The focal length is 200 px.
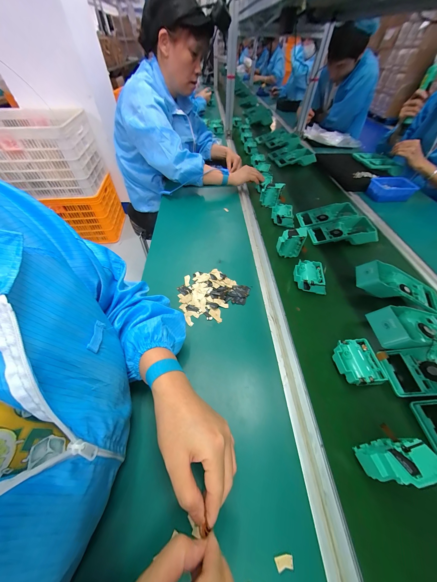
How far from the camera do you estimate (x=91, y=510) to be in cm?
18.4

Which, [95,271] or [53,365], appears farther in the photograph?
[95,271]

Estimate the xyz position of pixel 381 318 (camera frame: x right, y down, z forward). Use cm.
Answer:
(33.1, 5.6, 39.9)

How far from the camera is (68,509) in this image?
163 millimetres

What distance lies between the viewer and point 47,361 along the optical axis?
0.604ft

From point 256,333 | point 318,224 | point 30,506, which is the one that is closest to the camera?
point 30,506

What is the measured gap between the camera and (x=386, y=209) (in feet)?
2.59

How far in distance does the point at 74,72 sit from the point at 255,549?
2.17 meters

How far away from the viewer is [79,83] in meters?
1.27

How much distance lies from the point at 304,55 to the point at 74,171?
80.02 inches

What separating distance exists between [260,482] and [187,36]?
114.0 centimetres

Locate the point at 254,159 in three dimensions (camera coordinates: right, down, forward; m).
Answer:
(0.171, -0.623, 0.931)

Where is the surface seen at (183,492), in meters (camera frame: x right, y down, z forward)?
(-0.034, 0.195, 0.190)

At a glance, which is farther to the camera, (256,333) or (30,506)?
(256,333)

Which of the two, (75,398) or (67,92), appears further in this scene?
(67,92)

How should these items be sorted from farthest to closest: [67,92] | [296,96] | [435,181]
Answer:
[296,96]
[67,92]
[435,181]

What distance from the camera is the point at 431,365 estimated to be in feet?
1.18

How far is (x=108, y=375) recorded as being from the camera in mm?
236

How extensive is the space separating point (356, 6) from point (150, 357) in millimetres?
1356

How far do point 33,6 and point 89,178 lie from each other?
0.82 metres

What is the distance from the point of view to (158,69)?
0.68 metres

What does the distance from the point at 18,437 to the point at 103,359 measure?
9.0 cm

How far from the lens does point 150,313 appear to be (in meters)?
0.31
